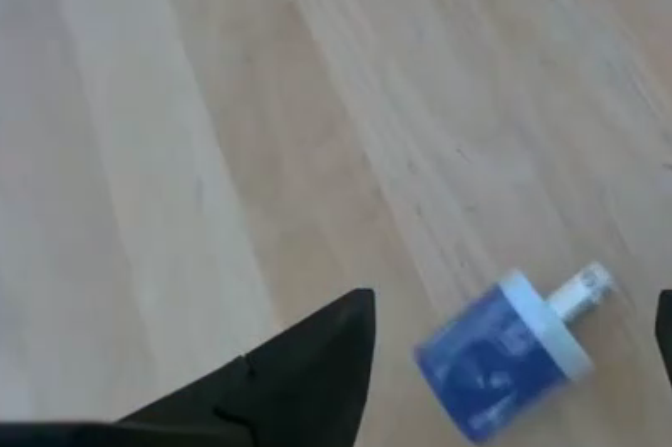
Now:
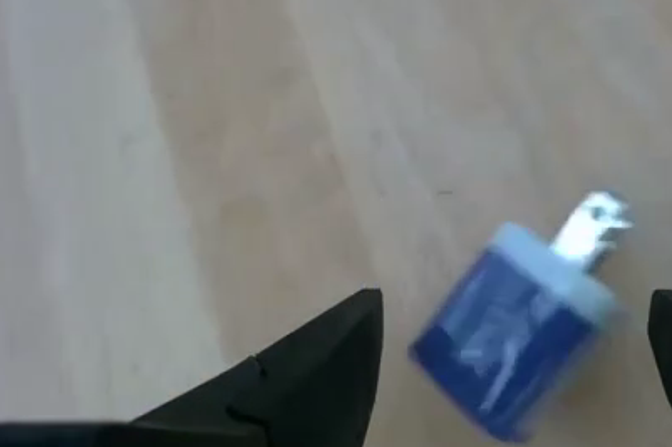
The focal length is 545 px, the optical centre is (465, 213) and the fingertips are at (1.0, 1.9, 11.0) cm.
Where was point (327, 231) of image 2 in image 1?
[374, 248]
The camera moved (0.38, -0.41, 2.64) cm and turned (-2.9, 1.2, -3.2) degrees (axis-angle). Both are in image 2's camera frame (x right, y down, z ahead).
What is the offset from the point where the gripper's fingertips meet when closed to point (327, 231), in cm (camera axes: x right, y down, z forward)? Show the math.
Same point in image 1: (374, 248)
Lens distortion: small
Without the rotation = (374, 248) rotated by (2.9, -1.2, 3.2) degrees = (361, 215)
Parallax in x = 361 - 327 = 34 px
Pixels from centre = 361 - 465 = -104 px
Depth = (focal length × move right - pixels from centre × move ahead) / parallax = (545 × 0.38 - (-104) × 2.64) / 34 = (207.1 - (-274.56)) / 34 = 481.66 / 34 = 14.2 cm
Right of the camera = (x - centre x) × depth / focal length = (327 - 465) × 14.2 / 545 = -3.6 cm
Down from the camera = (y - centre y) × depth / focal length = (231 - 213) × 14.2 / 545 = 0.5 cm
Offset = (right, down, depth) - fingertips = (-3.6, 0.5, 14.2) - (1.0, 1.9, 11.0) = (-4.6, -1.4, 3.2) cm
If I closed now, would that point be between the fingertips? no
